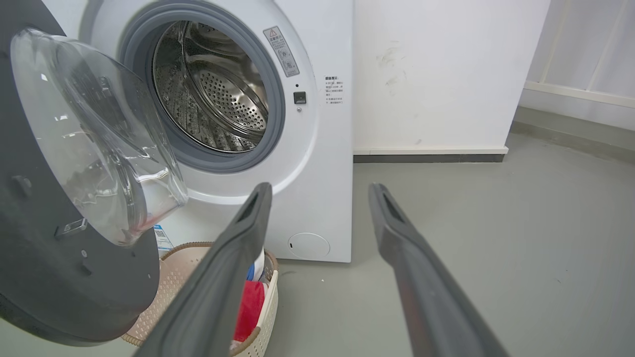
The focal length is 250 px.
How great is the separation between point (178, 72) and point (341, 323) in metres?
0.88

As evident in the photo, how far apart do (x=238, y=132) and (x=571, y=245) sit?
1.13m

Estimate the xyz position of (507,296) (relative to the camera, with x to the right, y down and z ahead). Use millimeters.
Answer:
(473, 299, 583)

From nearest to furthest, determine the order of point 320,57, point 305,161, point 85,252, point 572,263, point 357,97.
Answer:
point 85,252 → point 320,57 → point 305,161 → point 572,263 → point 357,97

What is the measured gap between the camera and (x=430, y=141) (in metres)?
1.06

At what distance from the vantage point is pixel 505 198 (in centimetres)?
87.8

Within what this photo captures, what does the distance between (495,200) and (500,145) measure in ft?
1.03

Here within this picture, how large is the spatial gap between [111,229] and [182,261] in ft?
1.40

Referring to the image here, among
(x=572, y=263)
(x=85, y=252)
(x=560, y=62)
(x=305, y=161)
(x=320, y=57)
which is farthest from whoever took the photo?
(x=560, y=62)

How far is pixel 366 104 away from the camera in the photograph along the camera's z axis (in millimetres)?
1017

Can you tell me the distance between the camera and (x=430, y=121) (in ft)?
3.34

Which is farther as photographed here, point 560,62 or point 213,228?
point 560,62

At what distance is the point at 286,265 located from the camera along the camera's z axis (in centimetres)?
71.3

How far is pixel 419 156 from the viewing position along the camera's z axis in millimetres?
1103

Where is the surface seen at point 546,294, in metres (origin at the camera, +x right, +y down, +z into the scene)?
(0.570, 0.295, 0.576)

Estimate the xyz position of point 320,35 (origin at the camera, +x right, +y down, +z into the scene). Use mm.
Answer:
(8, -216, 378)

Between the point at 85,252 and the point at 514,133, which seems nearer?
the point at 85,252

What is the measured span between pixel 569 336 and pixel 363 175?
762 mm

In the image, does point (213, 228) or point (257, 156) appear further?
point (213, 228)

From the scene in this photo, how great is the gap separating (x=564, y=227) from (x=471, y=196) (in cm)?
27.6

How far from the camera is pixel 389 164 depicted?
113.4 centimetres

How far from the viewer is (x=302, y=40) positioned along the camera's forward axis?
0.39 metres

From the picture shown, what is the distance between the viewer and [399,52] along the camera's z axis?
900 millimetres
